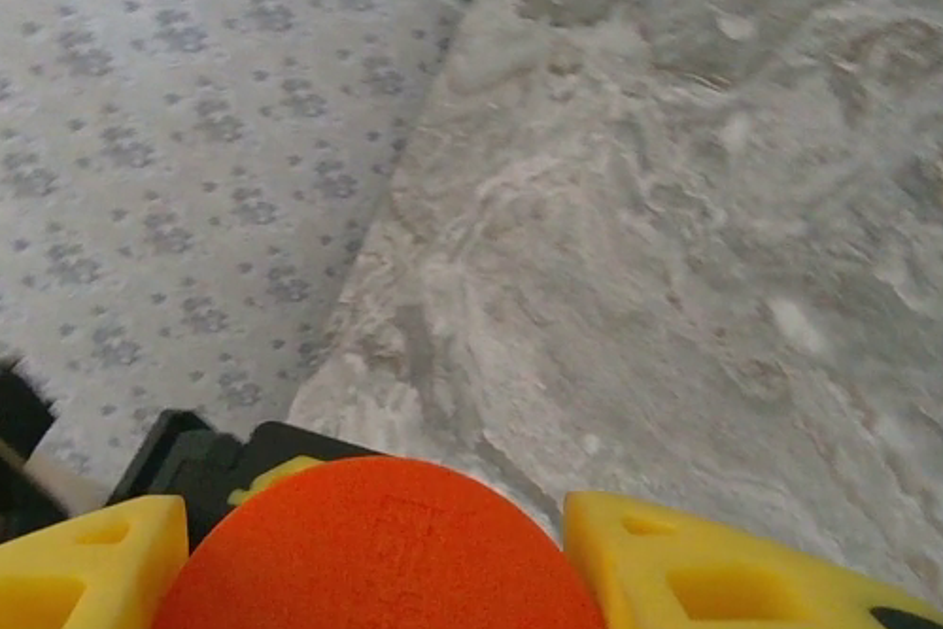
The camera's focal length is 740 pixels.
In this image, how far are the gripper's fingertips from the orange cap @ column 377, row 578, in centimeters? I estimate 1.1 cm.
